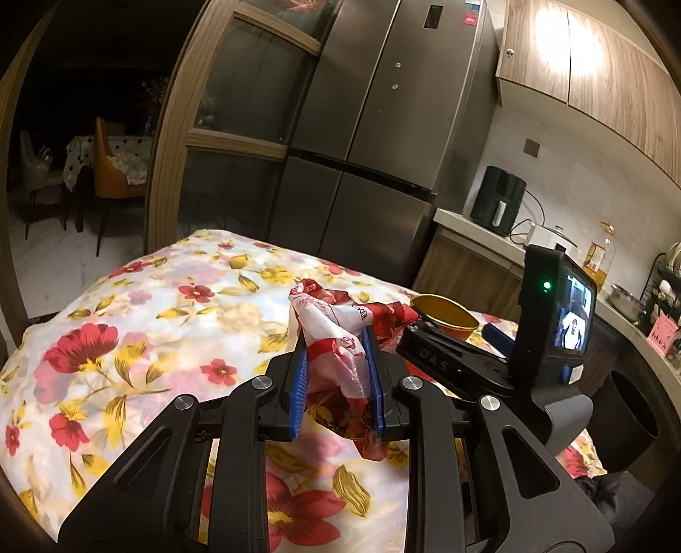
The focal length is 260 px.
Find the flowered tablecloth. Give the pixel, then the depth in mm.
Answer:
[127,340], 166 mm

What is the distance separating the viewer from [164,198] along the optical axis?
2.645 ft

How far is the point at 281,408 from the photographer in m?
0.07

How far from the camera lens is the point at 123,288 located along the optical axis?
0.735 feet

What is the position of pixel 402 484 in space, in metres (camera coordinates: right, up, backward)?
(0.048, -0.158, -0.139)

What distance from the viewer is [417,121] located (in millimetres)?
742

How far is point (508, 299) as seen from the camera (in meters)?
0.78

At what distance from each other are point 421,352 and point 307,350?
68mm

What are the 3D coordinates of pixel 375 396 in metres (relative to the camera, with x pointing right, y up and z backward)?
(0.012, -0.039, -0.073)

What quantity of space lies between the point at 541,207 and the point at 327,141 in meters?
1.14

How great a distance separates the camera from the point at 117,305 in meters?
0.20

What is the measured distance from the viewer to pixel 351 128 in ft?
2.93

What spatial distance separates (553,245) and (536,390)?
3.584ft

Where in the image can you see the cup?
(444, 316)

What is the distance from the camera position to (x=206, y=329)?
0.23 metres

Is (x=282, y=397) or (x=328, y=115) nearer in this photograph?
(x=282, y=397)

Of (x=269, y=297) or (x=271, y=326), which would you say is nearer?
(x=271, y=326)

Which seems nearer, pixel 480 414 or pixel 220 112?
pixel 480 414

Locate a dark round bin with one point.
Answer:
(629,417)

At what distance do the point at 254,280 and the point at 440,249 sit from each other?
0.76m
